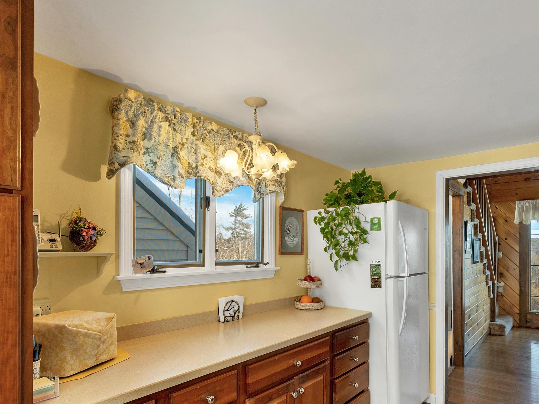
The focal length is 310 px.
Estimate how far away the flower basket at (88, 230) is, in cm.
144.0
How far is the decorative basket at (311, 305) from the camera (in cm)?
256.0
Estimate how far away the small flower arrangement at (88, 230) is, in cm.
144.0
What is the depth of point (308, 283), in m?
2.60
